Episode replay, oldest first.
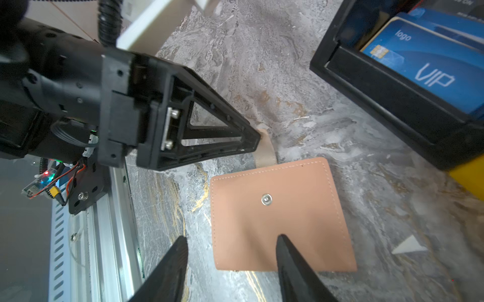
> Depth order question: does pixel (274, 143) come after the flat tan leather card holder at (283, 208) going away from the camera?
Yes
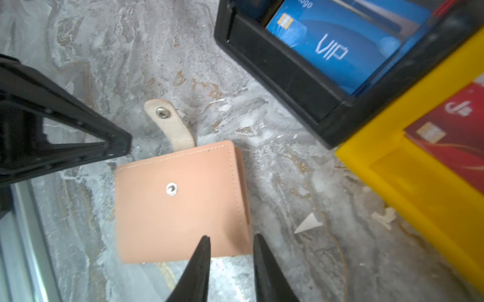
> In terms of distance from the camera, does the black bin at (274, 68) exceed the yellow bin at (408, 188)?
Yes
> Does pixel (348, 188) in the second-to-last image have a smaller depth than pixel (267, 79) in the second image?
No
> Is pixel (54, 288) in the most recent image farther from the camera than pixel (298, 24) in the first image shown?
No
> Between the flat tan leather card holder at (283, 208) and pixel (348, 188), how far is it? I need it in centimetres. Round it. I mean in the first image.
6 cm
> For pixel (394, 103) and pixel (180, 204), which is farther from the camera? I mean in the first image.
Pixel (180, 204)
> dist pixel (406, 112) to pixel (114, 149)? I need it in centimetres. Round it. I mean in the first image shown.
19 cm
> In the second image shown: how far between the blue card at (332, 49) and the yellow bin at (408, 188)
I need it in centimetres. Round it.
10 cm
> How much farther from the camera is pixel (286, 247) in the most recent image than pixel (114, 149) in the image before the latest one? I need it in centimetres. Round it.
2 cm
